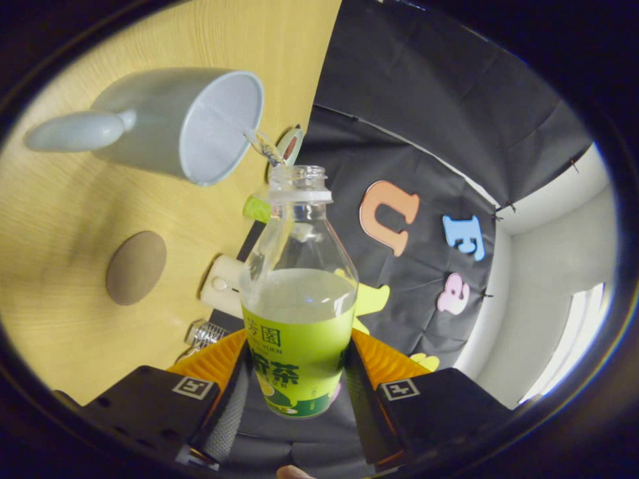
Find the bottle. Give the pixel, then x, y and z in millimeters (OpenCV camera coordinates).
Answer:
(300,293), at (-8, 26, 87)

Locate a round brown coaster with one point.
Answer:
(136, 267)

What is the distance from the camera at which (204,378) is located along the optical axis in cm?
6.6

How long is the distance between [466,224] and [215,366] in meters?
1.295

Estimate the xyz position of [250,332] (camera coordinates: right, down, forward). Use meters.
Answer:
(-0.034, 0.054, 0.096)

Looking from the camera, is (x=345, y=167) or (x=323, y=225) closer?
(x=323, y=225)

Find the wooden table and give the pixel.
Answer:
[49,232]

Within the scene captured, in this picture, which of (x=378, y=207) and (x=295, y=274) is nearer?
(x=295, y=274)

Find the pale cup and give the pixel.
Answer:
[183, 122]

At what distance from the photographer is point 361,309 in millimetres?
803

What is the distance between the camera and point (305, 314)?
86mm

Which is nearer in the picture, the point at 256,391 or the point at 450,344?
the point at 256,391

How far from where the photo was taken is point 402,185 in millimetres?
925

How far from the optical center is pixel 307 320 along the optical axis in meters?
0.085

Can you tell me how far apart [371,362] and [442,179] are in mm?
1187

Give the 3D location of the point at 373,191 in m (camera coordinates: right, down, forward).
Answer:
(0.230, -0.231, 0.873)

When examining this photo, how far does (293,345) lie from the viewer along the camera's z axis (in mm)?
87

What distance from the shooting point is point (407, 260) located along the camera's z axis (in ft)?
2.956

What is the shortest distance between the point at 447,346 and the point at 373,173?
1136mm

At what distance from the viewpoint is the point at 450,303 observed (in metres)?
0.932

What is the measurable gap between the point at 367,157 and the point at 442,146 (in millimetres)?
477
